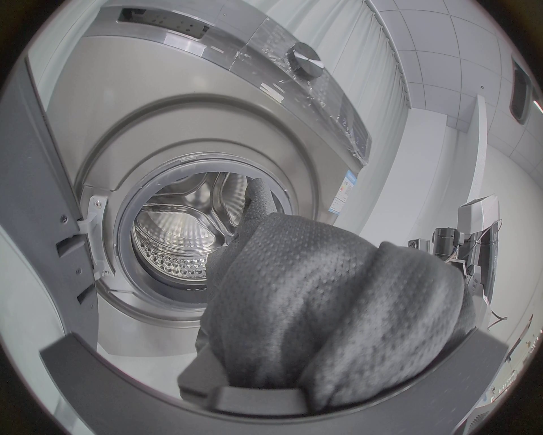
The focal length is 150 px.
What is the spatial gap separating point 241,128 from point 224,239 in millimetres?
482

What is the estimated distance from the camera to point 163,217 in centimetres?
41.6

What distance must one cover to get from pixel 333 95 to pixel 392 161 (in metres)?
2.481

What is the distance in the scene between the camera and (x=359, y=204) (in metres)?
1.669

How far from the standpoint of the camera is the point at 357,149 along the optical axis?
28.2cm

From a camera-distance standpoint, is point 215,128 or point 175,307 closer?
point 215,128

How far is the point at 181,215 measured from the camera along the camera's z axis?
445 mm

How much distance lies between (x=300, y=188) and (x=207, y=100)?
0.206m

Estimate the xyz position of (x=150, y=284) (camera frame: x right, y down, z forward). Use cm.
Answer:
(-21.9, 12.3, 20.5)

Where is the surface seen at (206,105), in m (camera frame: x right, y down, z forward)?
(-0.074, -0.128, 0.135)

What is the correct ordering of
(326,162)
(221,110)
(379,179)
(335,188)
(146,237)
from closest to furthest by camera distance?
1. (221,110)
2. (326,162)
3. (335,188)
4. (146,237)
5. (379,179)

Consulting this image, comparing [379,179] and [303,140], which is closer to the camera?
[303,140]

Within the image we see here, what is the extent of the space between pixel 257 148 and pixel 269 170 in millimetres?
38

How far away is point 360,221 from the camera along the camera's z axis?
6.429ft

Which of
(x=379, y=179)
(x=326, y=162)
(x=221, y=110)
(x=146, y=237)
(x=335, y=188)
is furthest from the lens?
(x=379, y=179)

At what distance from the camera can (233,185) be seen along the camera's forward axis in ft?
1.654

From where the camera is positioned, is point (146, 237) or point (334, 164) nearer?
point (334, 164)

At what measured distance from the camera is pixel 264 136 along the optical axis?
191mm

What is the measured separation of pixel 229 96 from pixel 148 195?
0.488 ft

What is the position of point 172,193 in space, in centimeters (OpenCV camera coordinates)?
(-30.2, -7.5, 39.5)

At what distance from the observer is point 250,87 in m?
0.139

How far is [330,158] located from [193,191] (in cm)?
39.3

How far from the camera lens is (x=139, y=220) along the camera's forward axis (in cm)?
37.6
